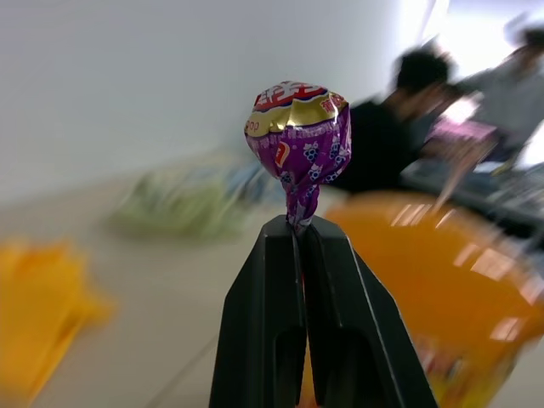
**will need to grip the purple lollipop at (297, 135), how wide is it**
I'd put it at 2.4 centimetres.

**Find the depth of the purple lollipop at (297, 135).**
Roughly 8.1 centimetres from the viewpoint.

